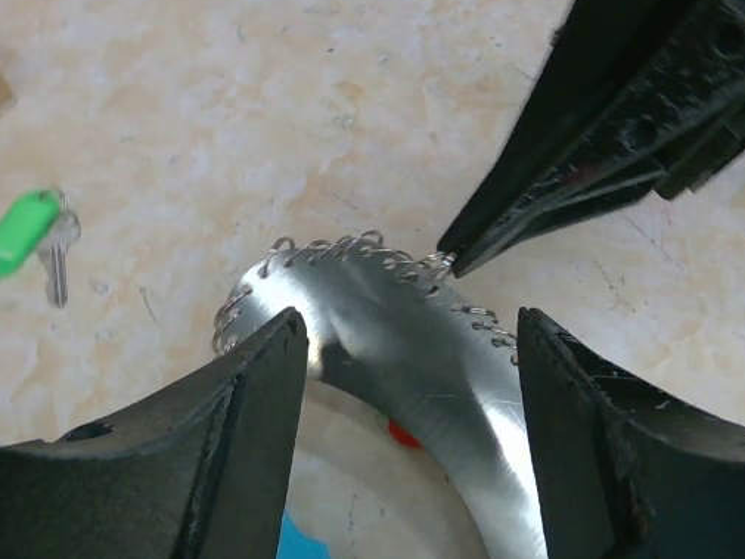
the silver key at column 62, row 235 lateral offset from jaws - 16.9 centimeters left
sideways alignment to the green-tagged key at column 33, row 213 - 18.2 centimeters left
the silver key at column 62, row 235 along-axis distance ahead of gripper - 10.0 centimeters
